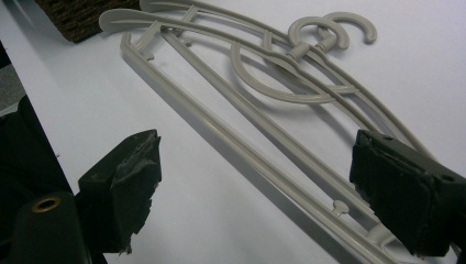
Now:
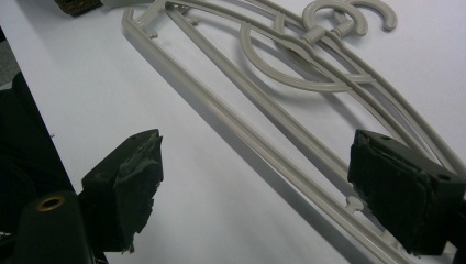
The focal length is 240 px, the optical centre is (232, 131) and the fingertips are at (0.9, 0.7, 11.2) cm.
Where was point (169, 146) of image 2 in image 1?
[167, 161]
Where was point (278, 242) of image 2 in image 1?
[271, 247]
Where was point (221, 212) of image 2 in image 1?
[217, 221]
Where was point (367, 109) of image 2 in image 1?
[351, 118]
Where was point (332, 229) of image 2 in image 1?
[321, 232]
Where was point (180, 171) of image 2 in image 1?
[178, 183]
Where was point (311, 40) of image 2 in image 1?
[296, 55]
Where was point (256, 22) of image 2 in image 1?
[245, 41]
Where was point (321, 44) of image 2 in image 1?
[307, 59]
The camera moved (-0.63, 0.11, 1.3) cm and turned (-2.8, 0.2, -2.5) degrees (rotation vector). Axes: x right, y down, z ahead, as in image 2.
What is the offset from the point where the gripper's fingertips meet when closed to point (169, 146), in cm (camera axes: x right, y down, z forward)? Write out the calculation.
Match in image 1: (167, 161)
Lens distortion: small
Without the rotation = (167, 161) rotated by (2.8, -0.2, 2.5) degrees = (165, 146)
Disparity in x = 165 - 169 = -4 px, too small to triangulate
Depth by eye ≈ 19.4 cm
Right of the camera = (x - centre x) × depth / focal length = (169 - 232) × 19.4 / 240 = -5.1 cm
Down from the camera = (y - centre y) × depth / focal length = (146 - 131) × 19.4 / 240 = 1.2 cm
Offset = (right, down, depth) - fingertips = (-5.1, 1.2, 19.4) - (0.9, 0.7, 11.2) = (-6.0, 0.5, 8.2) cm
Between the fingers? no
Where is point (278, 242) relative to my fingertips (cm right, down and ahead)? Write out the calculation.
Match in image 1: (271, 247)
Lens distortion: small
Without the rotation = (271, 247) rotated by (2.8, -0.2, 2.5) degrees = (265, 234)
Disparity in x = 265 - 278 = -13 px
Pixels from centre = 265 - 232 = 33 px
Depth = (focal length × move right - pixels from centre × move ahead) / disparity = (240 × (-0.63) - 33 × 1.3) / (-13) = (-151.2 - 42.9) / (-13) = -194.1 / (-13) = 14.9 cm
Right of the camera = (x - centre x) × depth / focal length = (278 - 232) × 14.9 / 240 = 2.9 cm
Down from the camera = (y - centre y) × depth / focal length = (242 - 131) × 14.9 / 240 = 6.9 cm
Offset = (right, down, depth) - fingertips = (2.9, 6.9, 14.9) - (0.9, 0.7, 11.2) = (2.0, 6.2, 3.7) cm
Between the fingers? no
